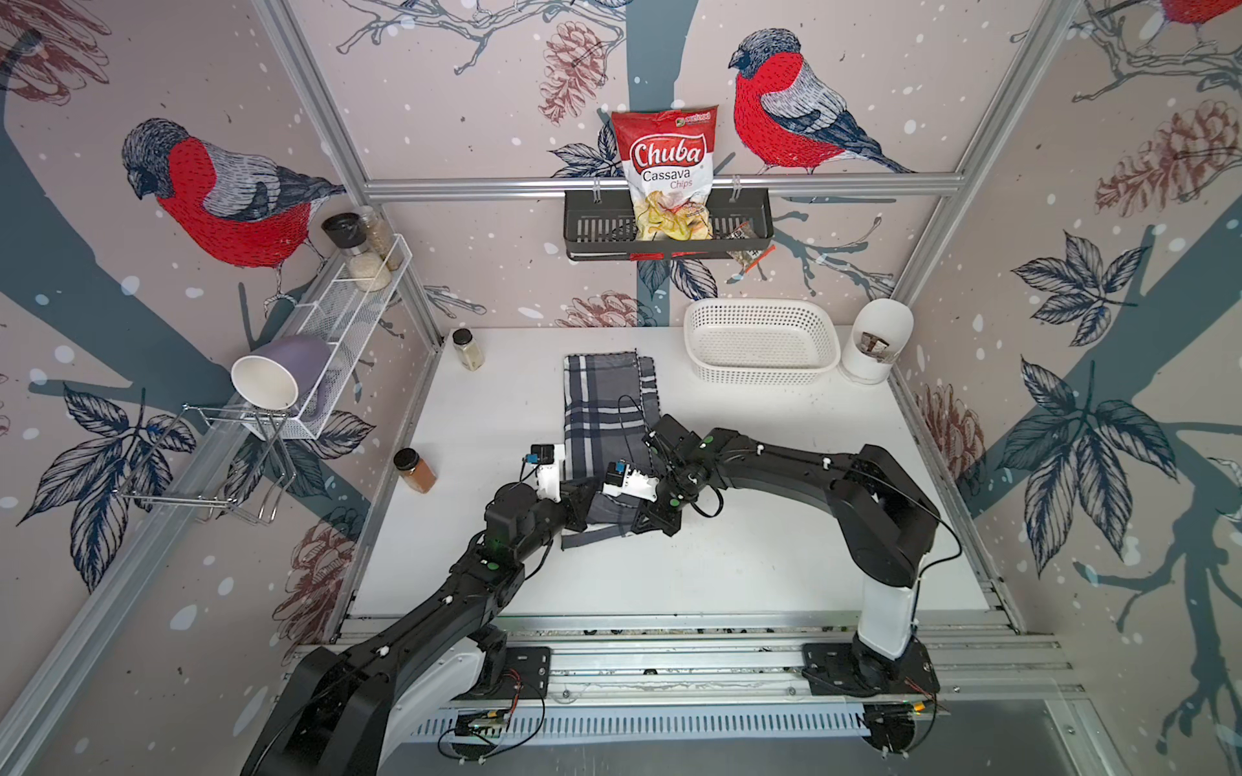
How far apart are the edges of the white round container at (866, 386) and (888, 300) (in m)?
0.204
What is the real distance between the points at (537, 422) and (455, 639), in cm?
55.0
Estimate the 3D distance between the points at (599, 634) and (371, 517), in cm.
53.6
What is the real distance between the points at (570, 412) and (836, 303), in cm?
73.8
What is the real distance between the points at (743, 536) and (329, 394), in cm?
74.2
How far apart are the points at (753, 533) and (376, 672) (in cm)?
64.7
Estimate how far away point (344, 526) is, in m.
0.910
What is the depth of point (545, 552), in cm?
75.2
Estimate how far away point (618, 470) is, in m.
0.776
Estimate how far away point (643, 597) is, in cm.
84.0
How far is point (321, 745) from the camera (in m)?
0.423
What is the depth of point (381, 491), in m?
1.014
